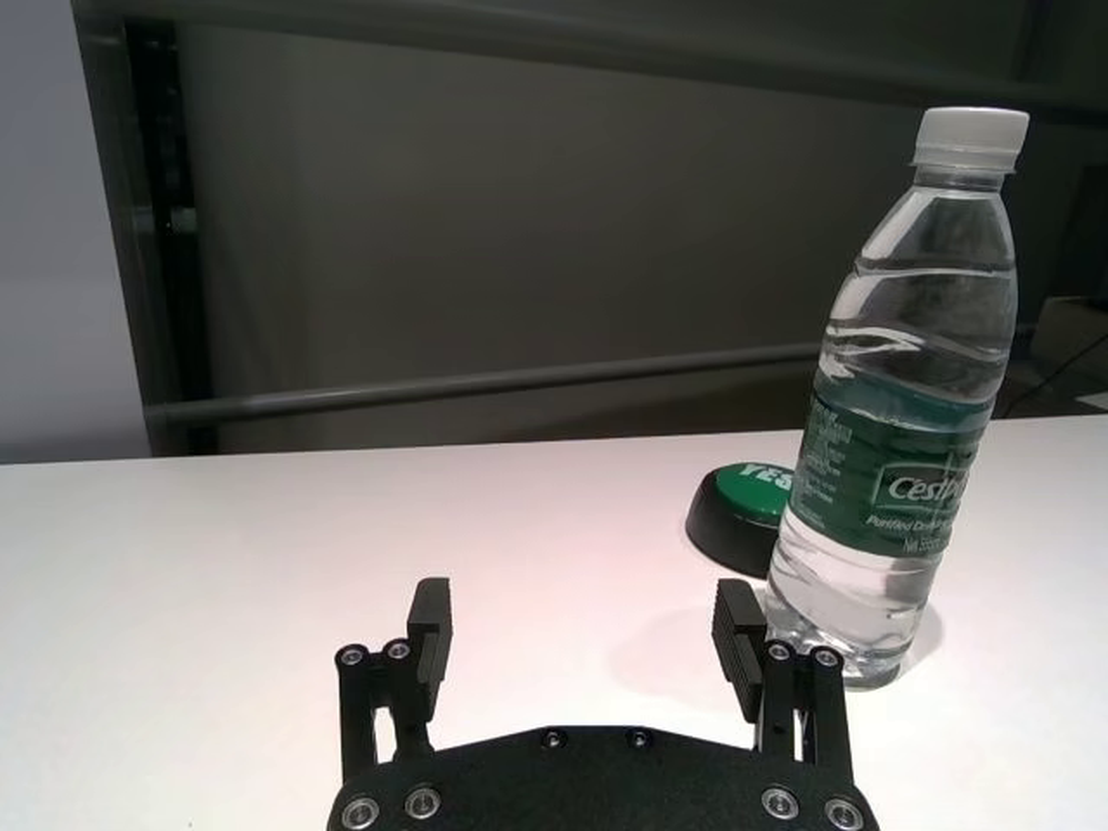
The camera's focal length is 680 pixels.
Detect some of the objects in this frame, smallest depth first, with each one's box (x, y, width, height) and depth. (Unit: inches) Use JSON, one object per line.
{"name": "clear plastic water bottle", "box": [767, 107, 261, 579], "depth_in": 9.3}
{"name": "green button", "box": [715, 462, 78, 66], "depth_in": 14.8}

